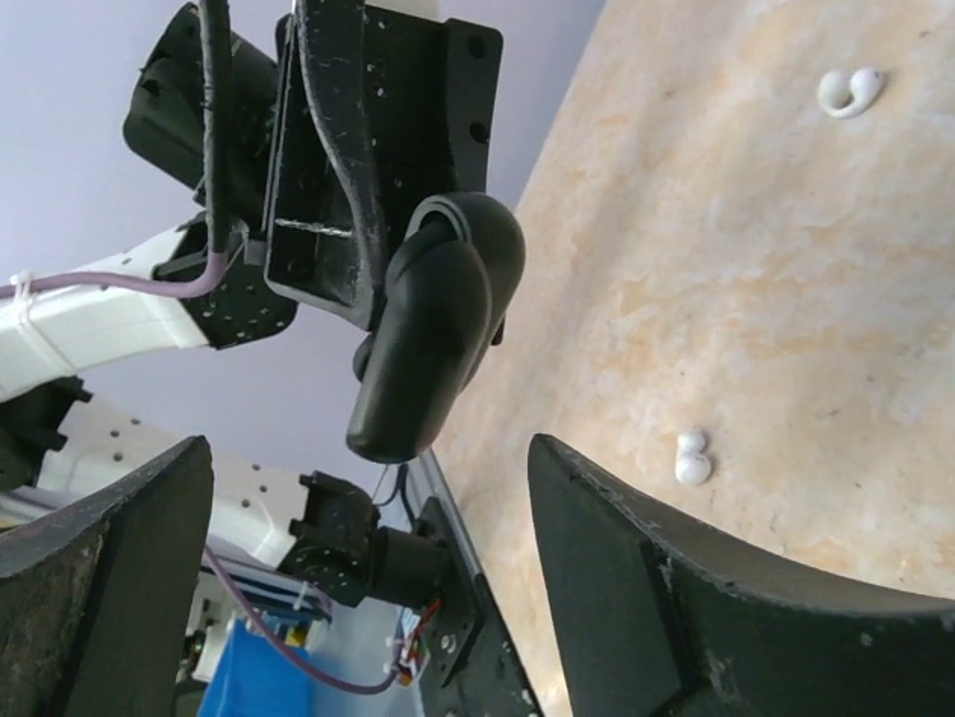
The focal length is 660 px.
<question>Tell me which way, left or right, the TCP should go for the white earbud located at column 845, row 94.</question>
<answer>My answer: right.</answer>
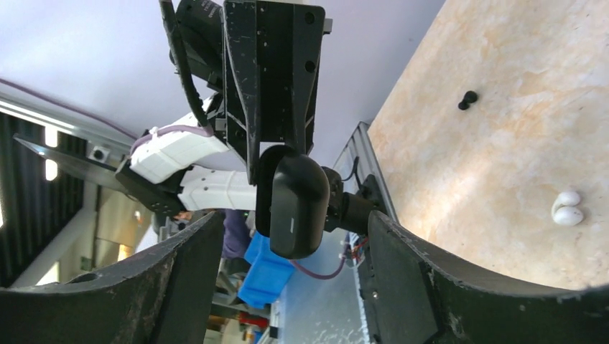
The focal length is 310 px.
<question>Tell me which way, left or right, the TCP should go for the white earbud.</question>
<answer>My answer: right.</answer>
